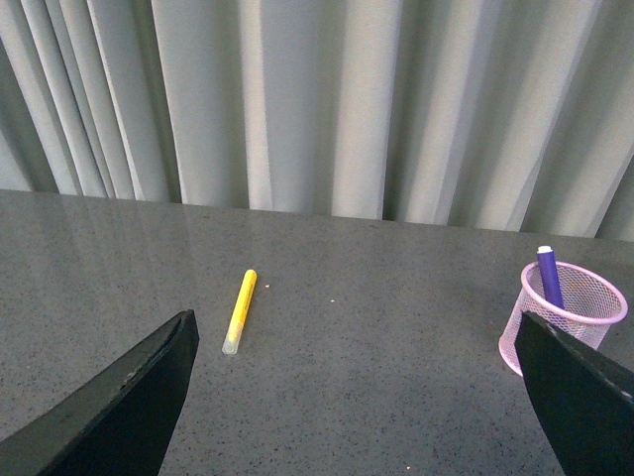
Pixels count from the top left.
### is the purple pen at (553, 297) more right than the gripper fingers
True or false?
True

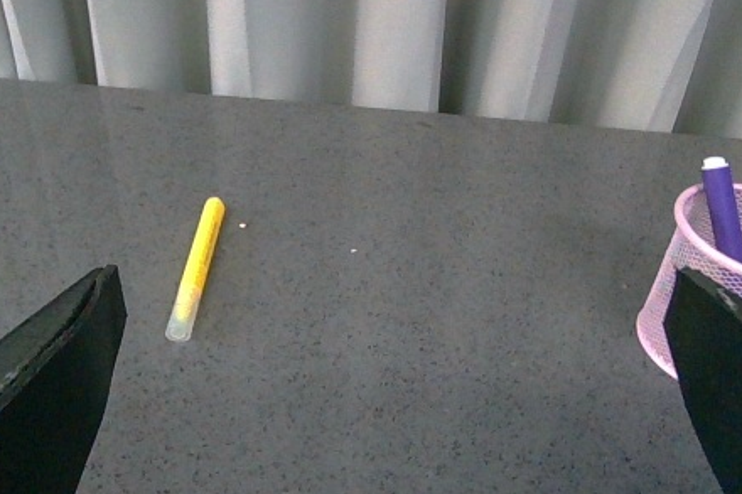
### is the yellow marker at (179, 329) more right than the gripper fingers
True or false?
False

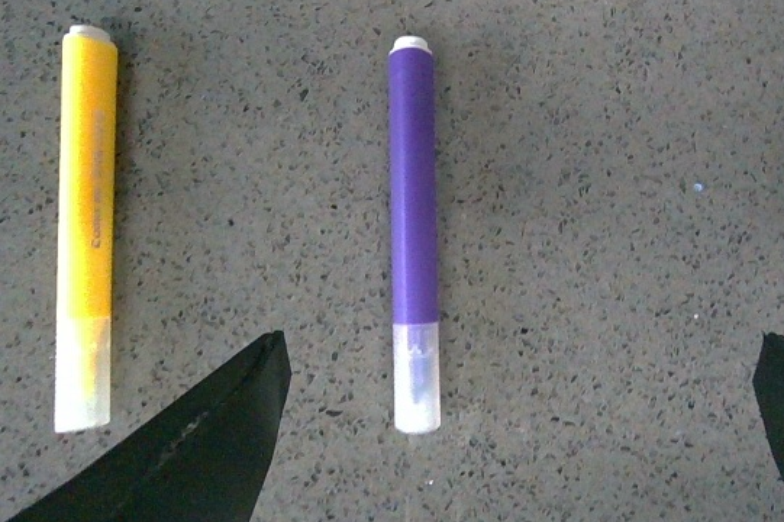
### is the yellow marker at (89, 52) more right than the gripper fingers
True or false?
False

